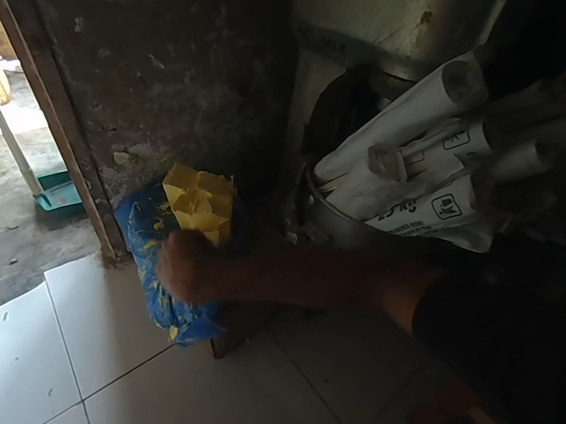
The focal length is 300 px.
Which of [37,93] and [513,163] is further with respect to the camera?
[37,93]

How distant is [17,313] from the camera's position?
728 millimetres

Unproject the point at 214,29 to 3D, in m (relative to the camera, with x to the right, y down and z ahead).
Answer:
(-0.160, -0.426, 0.705)

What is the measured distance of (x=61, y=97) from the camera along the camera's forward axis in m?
0.587

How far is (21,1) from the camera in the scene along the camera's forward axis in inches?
19.42

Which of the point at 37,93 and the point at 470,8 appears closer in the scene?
the point at 470,8

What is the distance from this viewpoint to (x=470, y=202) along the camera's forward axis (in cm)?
39.2

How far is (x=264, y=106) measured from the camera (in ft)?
2.880

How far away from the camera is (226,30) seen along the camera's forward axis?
724mm

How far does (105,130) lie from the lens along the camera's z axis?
0.663m

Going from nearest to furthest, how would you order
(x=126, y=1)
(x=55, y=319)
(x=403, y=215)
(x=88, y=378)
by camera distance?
(x=403, y=215)
(x=126, y=1)
(x=88, y=378)
(x=55, y=319)

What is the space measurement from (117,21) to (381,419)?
0.974 meters

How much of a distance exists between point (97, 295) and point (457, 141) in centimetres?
87.3

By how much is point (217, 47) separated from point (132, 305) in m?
0.679

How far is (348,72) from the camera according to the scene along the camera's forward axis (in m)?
0.768

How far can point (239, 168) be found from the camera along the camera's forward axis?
0.922m

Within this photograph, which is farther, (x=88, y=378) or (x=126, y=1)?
(x=88, y=378)

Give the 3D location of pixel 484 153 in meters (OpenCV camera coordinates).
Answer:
(0.261, -0.076, 0.391)

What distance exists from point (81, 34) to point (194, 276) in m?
0.527

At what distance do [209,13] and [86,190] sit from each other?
0.499m

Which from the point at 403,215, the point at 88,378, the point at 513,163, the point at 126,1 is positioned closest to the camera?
the point at 513,163

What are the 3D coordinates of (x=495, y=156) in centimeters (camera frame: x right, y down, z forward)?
(27.4, -7.1, 38.9)

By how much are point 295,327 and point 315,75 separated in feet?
1.938
